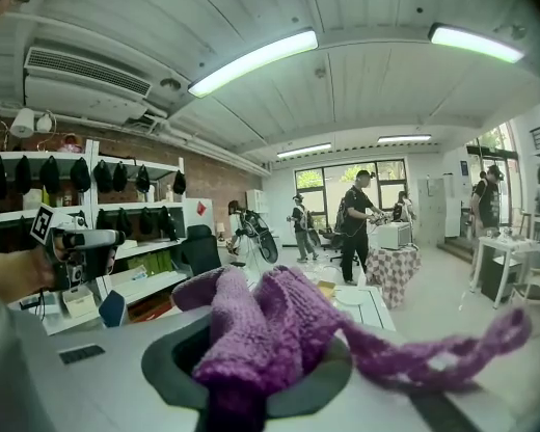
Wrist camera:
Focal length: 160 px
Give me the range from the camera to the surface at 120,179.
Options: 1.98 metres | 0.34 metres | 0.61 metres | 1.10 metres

1.10 metres

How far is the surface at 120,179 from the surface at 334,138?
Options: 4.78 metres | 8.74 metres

4.78 metres

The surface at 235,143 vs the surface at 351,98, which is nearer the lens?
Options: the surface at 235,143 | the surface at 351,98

the surface at 351,98

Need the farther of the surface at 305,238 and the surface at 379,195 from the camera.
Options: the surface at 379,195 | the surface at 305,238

the surface at 379,195

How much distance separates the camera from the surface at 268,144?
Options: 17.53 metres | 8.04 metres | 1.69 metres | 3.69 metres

3.69 metres

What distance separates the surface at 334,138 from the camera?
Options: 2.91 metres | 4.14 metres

4.14 metres

